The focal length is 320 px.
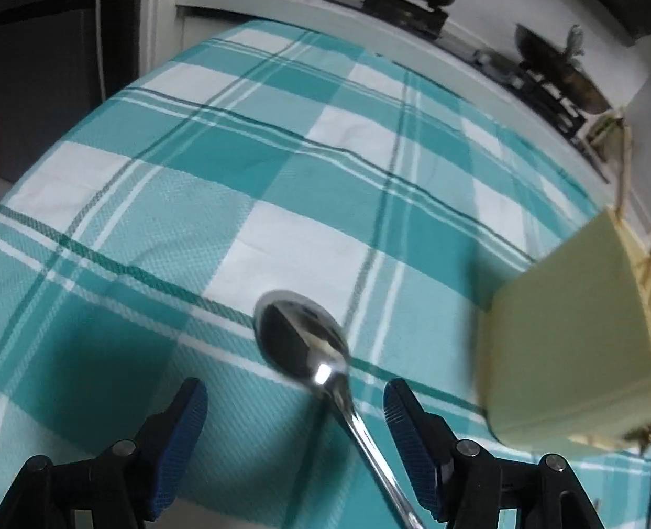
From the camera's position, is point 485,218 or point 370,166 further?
point 485,218

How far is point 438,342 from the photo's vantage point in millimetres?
191

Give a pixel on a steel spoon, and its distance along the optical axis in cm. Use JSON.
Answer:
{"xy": [301, 339], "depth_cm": 15.4}

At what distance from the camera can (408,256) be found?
22.0cm

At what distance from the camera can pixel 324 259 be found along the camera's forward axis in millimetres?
195

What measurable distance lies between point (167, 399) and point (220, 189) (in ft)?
0.43

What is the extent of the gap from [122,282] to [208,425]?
86 mm

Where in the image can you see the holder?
[574,352]

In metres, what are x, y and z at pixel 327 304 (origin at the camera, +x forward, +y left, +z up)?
(0.179, -0.001, -0.022)

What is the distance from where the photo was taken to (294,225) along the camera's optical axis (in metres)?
0.20

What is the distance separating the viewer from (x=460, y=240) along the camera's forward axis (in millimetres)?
253

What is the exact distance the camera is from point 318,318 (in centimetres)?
16.8

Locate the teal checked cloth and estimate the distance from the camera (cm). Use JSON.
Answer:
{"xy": [202, 174], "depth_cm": 20.1}

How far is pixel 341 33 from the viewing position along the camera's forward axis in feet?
1.43

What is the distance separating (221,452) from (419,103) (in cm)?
44.0

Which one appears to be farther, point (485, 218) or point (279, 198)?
point (485, 218)

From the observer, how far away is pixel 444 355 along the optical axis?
18.7 cm

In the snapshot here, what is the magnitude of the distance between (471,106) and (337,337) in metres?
0.50

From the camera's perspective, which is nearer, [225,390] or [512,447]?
[225,390]

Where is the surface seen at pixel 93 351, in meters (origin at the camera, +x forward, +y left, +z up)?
(0.122, 0.111, -0.040)
